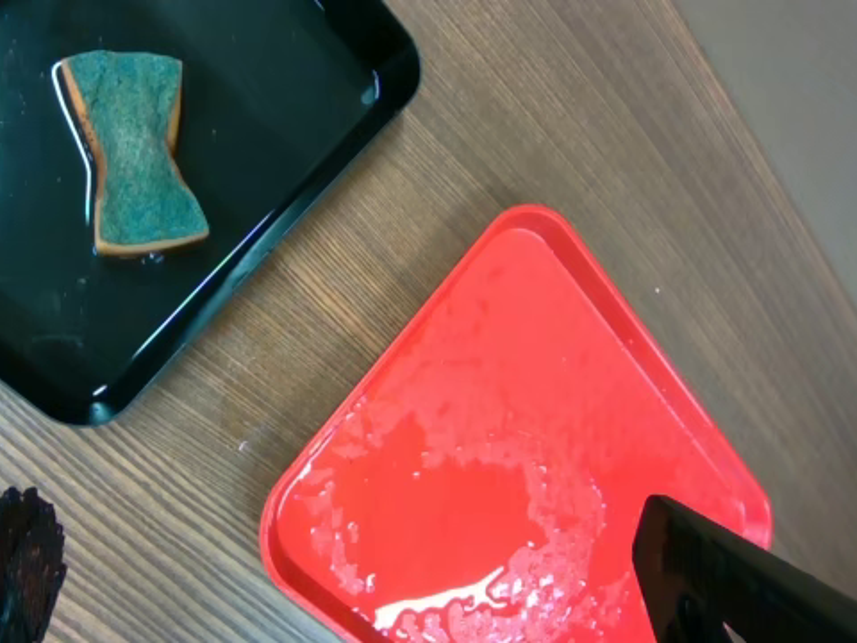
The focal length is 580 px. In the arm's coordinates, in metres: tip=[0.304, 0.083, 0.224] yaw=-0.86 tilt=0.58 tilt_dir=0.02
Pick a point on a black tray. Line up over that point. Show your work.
Black tray: pixel (74, 320)
Going straight down, the gripper lands at: (175, 375)
Offset right in the picture ≈ -0.050 m
Offset up in the picture ≈ 0.030 m
Picture right, in the arm's axes = (cos(yaw), sin(yaw)) = (cos(-0.86), sin(-0.86)) = (0.652, -0.758)
Picture up, in the arm's axes = (-sin(yaw), cos(yaw)) = (0.758, 0.652)
Move = offset right * picture right + offset up * picture up = -0.050 * (0.652, -0.758) + 0.030 * (0.758, 0.652) = (-0.010, 0.057) m
Goal = tip + move = (0.304, 0.083) + (-0.010, 0.057) = (0.294, 0.140) m
Distance to move = sqrt((-0.010)^2 + 0.057^2) = 0.058 m
Lined up to begin with (within 0.02 m)? 0.058 >= 0.02, so no
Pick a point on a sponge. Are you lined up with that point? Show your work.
Sponge: pixel (122, 86)
Going straight down, the gripper lands at: (175, 375)
Offset right in the picture ≈ -0.030 m
Offset up in the picture ≈ 0.139 m
Picture right, in the arm's axes = (cos(yaw), sin(yaw)) = (cos(-0.86), sin(-0.86)) = (0.652, -0.758)
Picture up, in the arm's axes = (-sin(yaw), cos(yaw)) = (0.758, 0.652)
Move = offset right * picture right + offset up * picture up = -0.030 * (0.652, -0.758) + 0.139 * (0.758, 0.652) = (0.086, 0.113) m
Goal = tip + move = (0.304, 0.083) + (0.086, 0.113) = (0.390, 0.196) m
Distance to move = sqrt(0.086^2 + 0.113^2) = 0.142 m
Lined up (within 0.02 m)? 0.142 >= 0.02, so no
